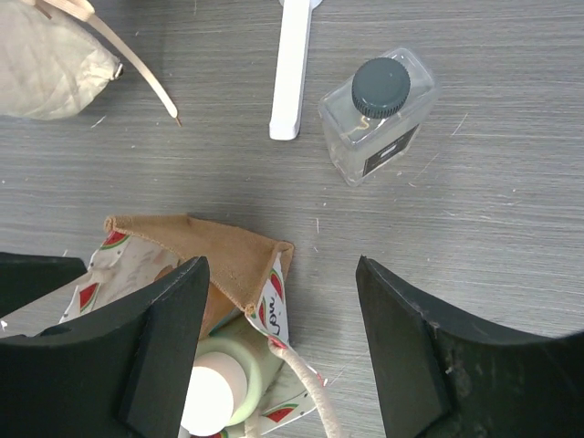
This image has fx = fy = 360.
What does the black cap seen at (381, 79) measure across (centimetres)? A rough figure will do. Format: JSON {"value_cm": 3}
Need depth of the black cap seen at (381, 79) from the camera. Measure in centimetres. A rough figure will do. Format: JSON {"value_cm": 22}
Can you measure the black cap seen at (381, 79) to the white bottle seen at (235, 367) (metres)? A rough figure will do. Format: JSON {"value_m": 0.22}
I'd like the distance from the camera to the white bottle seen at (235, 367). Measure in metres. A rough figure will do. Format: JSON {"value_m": 0.26}
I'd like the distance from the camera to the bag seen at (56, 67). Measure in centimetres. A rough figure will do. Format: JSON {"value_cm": 35}
